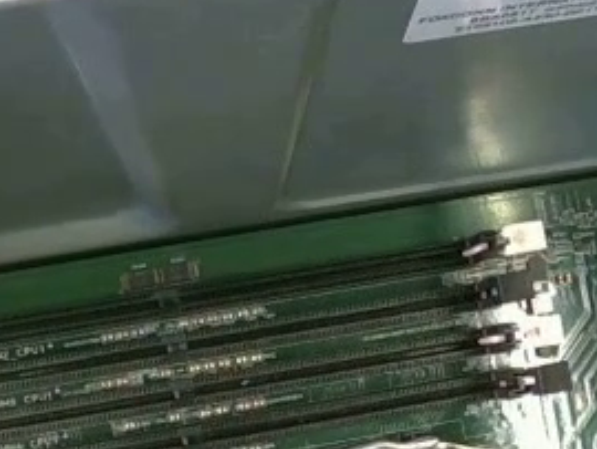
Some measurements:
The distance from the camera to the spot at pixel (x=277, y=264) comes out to 20 cm.
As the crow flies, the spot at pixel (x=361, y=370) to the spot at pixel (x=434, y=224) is 4 cm.
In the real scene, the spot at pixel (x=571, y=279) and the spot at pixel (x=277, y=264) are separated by 7 cm, point to point.
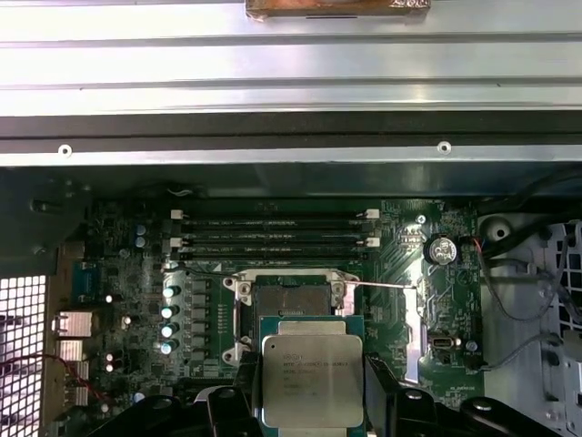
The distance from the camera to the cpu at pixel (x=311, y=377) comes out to 15 cm.
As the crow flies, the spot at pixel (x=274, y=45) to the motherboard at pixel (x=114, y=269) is 23 cm.
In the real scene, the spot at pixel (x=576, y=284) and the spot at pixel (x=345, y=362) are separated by 21 cm, point to point.
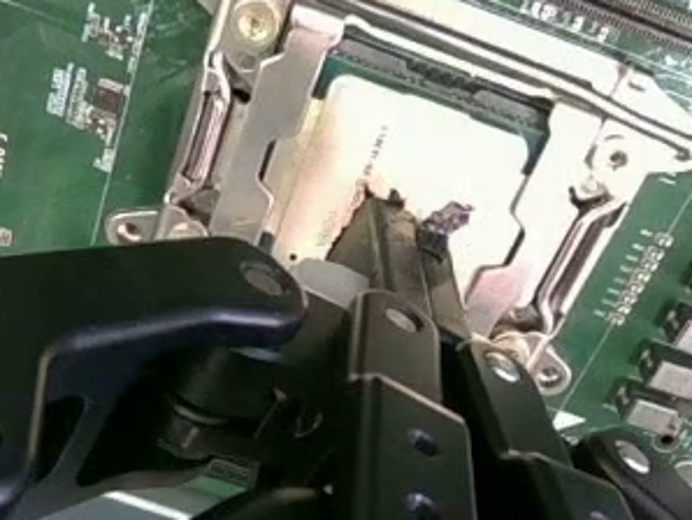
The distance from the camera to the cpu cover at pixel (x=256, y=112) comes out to 17 cm.
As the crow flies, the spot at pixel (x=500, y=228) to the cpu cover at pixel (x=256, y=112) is 5 cm.
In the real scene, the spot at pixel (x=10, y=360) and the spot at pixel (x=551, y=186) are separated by 12 cm, point to point.
